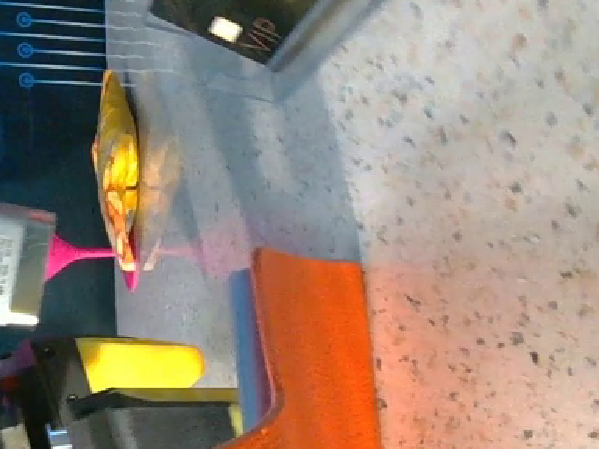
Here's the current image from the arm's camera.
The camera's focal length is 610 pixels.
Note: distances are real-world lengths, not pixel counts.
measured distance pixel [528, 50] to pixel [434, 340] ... 7 cm
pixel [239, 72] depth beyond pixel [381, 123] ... 11 cm
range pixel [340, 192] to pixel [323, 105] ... 3 cm
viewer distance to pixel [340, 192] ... 20 cm
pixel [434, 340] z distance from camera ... 16 cm
